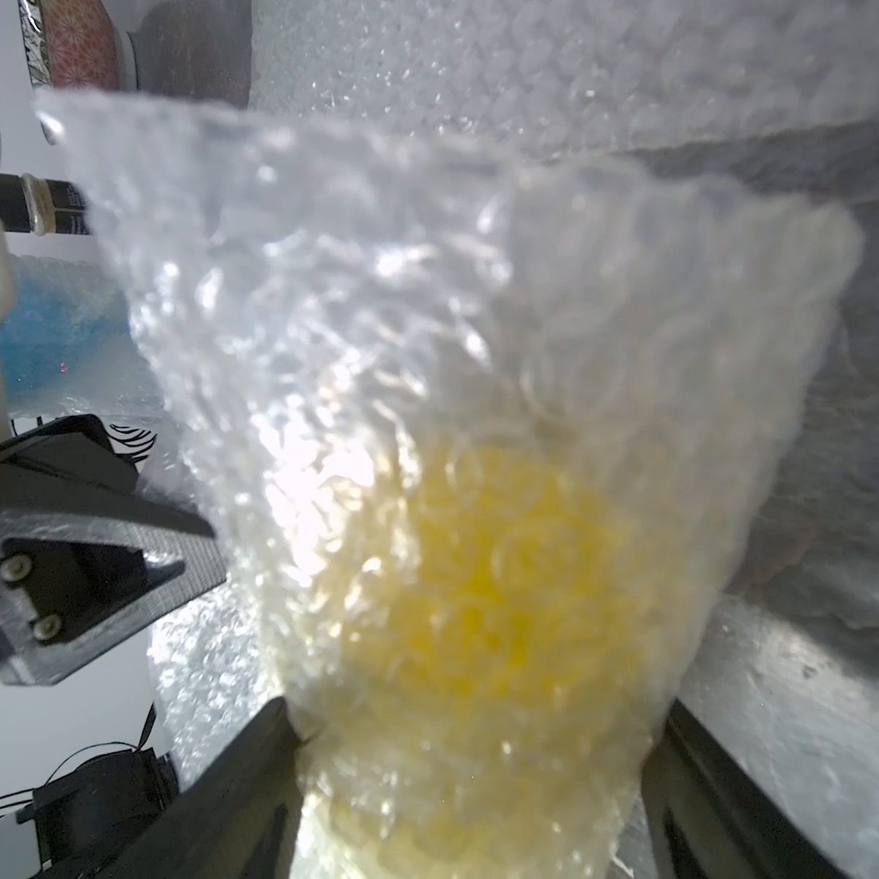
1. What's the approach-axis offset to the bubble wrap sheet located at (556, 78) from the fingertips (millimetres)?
81
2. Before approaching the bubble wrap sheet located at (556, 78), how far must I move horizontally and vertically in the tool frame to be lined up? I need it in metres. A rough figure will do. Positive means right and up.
+0.02, +0.11
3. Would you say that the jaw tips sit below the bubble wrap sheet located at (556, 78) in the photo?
yes
